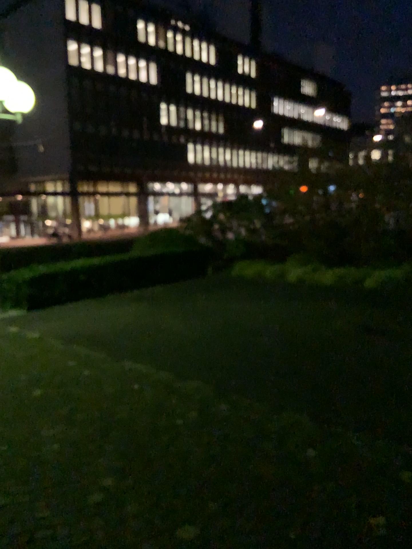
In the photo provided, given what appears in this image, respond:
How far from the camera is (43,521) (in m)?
2.38

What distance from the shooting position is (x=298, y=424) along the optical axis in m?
3.33

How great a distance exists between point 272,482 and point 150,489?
0.69 metres

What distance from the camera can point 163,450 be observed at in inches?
119

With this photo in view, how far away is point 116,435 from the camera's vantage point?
10.7 ft

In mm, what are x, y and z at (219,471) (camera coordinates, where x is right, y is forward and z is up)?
(82, 2758, -1204)

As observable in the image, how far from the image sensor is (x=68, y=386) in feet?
13.9

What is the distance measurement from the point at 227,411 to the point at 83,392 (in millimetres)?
1323

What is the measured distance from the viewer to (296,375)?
14.2 feet

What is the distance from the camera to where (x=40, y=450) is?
3074mm

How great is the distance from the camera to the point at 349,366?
450 cm

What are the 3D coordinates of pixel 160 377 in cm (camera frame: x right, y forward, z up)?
(-42, 439, -103)

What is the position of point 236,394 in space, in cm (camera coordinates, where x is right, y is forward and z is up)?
(26, 393, -106)

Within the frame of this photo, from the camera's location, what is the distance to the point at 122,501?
2510 millimetres
